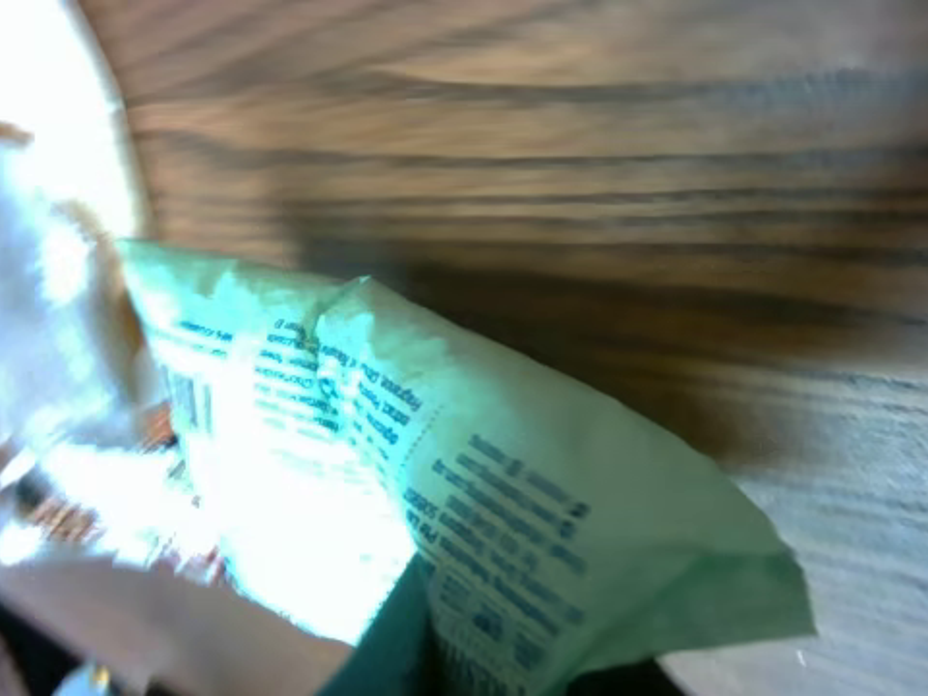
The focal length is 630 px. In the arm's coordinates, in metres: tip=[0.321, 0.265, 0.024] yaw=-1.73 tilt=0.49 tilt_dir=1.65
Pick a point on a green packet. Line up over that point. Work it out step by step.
Green packet: pixel (669, 571)
Where the gripper would land: (608, 441)
Offset right in the picture ~ 0.023 m
Offset up in the picture ~ 0.024 m, ignoring height (the point only appears below the landing spot because of the viewpoint)
Picture right, in the arm's axes = (cos(yaw), sin(yaw)) = (cos(-1.73), sin(-1.73)) = (-0.159, -0.987)
Picture up, in the arm's axes = (-sin(yaw), cos(yaw)) = (0.987, -0.159)
Move = offset right * picture right + offset up * picture up = 0.023 * (-0.159, -0.987) + 0.024 * (0.987, -0.159) = (0.020, -0.027) m
Target = tip + move = (0.321, 0.265) + (0.020, -0.027) = (0.341, 0.238) m
Length of the move = sqrt(0.020**2 + (-0.027)**2) = 0.034 m
Lined up already (within 0.02 m)? 0.034 >= 0.02, so no
